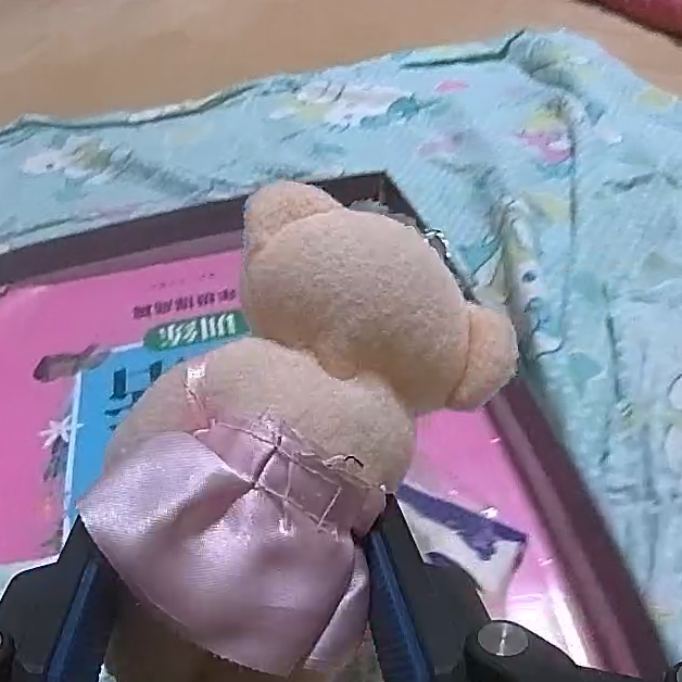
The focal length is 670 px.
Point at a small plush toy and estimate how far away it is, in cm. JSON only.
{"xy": [249, 469], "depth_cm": 10.2}
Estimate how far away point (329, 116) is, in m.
0.49
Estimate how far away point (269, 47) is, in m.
0.67
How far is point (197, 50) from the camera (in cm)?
69.7
